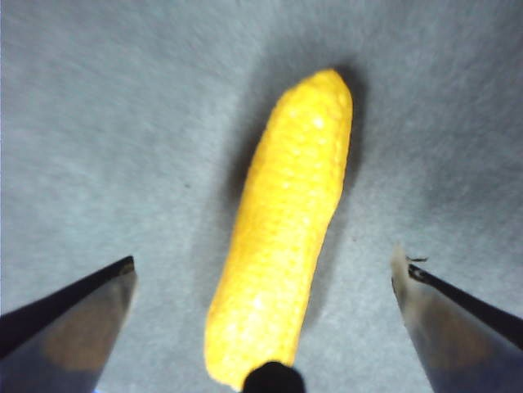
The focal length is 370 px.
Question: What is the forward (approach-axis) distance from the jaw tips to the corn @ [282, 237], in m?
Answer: 0.008 m

